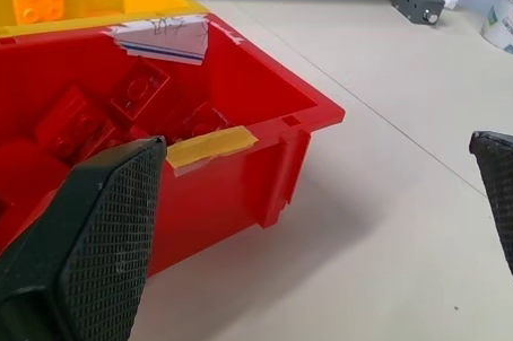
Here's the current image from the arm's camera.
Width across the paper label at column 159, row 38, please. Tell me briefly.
About 2 centimetres.

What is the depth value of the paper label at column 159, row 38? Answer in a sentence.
It's roughly 25 centimetres from the lens.

